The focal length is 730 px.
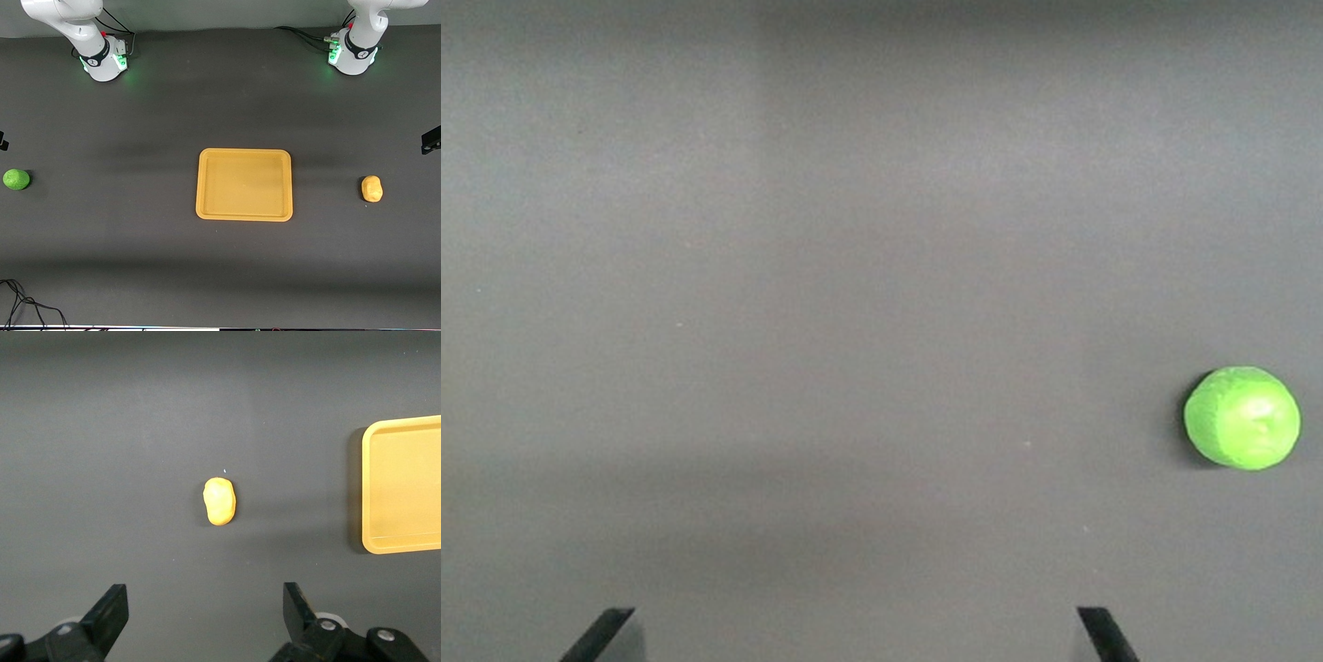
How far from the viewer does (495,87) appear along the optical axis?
1.855ft

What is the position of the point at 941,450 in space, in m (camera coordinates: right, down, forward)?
(0.048, 0.096, 0.577)

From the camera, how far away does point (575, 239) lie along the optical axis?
0.57 meters

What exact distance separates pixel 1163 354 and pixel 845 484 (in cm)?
27.0

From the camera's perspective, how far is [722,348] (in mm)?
578

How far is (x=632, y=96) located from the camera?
56.1 centimetres

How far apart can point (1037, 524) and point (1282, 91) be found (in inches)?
14.71

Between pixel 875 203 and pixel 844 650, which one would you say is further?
pixel 844 650

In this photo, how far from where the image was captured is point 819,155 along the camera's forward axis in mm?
558

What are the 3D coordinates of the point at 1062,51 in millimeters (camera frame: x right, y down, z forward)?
(132, -204, 542)

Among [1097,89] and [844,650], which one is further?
[844,650]

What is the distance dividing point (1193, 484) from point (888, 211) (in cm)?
32.5

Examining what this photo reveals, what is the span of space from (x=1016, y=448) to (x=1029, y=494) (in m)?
0.04

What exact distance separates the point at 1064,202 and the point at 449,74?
476mm

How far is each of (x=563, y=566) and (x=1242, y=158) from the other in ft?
2.07

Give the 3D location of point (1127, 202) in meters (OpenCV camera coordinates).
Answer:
(0.185, -0.096, 0.550)

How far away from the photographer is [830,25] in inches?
21.59

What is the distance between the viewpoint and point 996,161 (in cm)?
55.2

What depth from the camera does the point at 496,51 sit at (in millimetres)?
563

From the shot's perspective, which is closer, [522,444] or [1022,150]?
[1022,150]

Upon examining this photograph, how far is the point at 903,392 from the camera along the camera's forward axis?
57.4 centimetres
